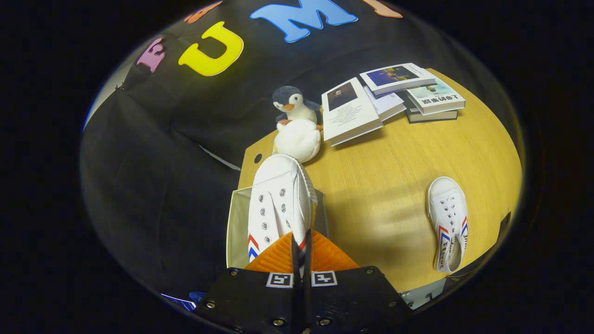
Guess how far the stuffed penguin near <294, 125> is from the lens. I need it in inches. 17.7 inches.
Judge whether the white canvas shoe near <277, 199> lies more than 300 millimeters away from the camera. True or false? False.
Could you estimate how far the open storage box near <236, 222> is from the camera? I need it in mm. 354 millimeters.
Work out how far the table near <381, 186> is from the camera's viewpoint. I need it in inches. 12.9 inches.
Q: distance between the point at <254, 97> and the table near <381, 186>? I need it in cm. 68.2 centimeters.
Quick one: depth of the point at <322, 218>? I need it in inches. 14.1 inches.
